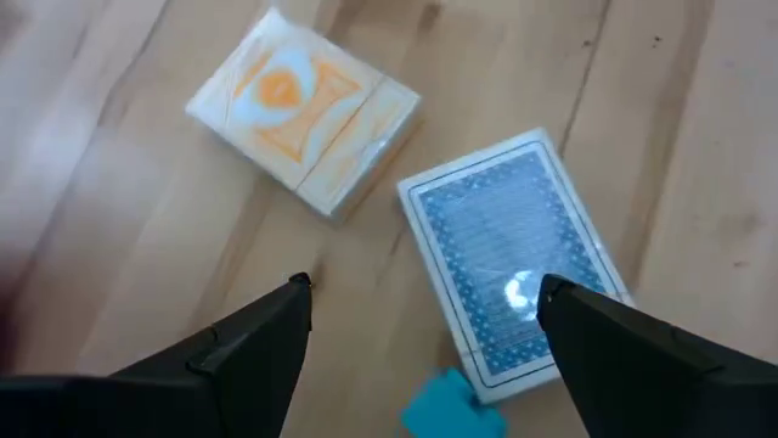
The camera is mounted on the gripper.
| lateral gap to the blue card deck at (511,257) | right: 3.5 centimetres |
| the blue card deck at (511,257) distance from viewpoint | 14.9 centimetres |
